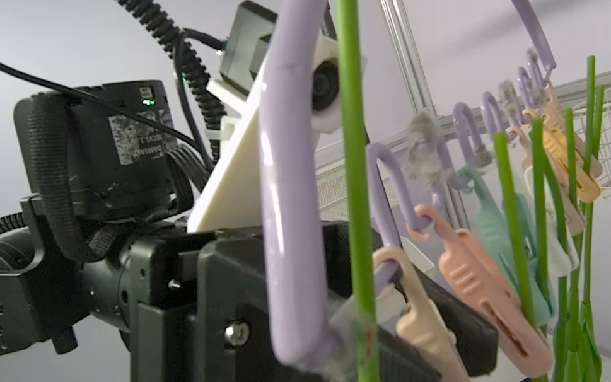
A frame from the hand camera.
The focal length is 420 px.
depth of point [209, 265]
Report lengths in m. I'd say 0.131 m.
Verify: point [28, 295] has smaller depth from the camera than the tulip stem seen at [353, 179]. No
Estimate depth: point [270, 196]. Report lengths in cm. Looks like 8.0 cm.
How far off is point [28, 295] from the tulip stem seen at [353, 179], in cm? Close to 20.7 cm.
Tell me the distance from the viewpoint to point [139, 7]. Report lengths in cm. I'd estimate 17.1 cm.
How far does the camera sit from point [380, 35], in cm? Close to 85.6 cm.
